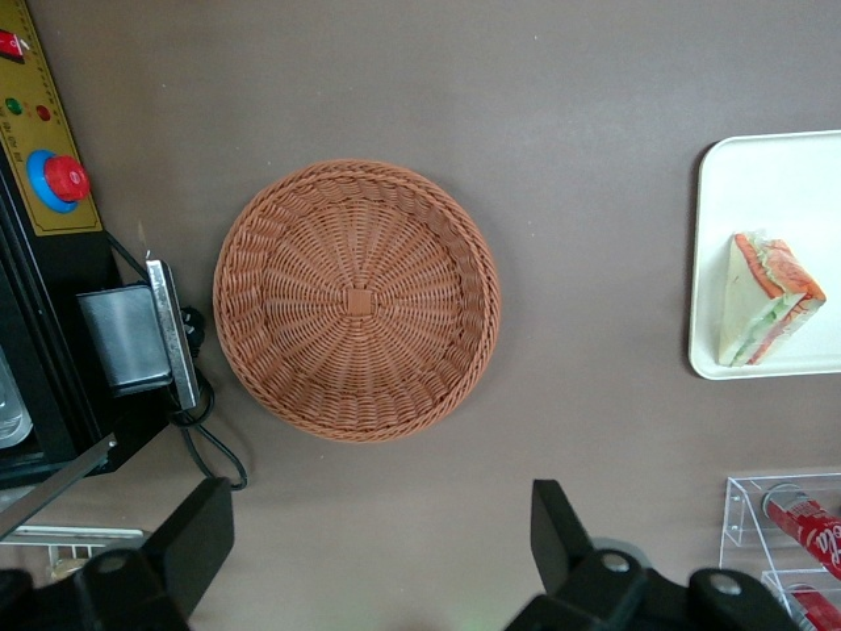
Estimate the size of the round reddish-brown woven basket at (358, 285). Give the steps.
Physical size ~ 28.9 cm
Opposite edges: (214, 301), (500, 301)
Apparent size = 500 - 214 = 286 px
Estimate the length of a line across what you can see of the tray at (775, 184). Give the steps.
Physical size ~ 26.6 cm
Opposite edges: (764, 136), (764, 376)
Apparent size = 376 - 136 = 240 px
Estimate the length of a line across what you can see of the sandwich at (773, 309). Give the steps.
Physical size ~ 12.2 cm
Opposite edges: (768, 354), (781, 241)
Apparent size = sqrt((781 - 768)**2 + (354 - 241)**2) = 114 px
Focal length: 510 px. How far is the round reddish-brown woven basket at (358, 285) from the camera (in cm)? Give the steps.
Depth = focal length * physical size / apparent size = 510 * 28.9 / 286 = 51.5 cm
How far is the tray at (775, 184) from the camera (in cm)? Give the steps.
Depth = focal length * physical size / apparent size = 510 * 26.6 / 240 = 56.5 cm
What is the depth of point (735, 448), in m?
0.614
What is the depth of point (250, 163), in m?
0.538
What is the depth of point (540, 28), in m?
0.506
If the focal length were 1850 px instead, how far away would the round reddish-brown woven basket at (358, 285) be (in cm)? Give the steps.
Depth = focal length * physical size / apparent size = 1850 * 28.9 / 286 = 186.9 cm
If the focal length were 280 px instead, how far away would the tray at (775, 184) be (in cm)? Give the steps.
Depth = focal length * physical size / apparent size = 280 * 26.6 / 240 = 31.0 cm
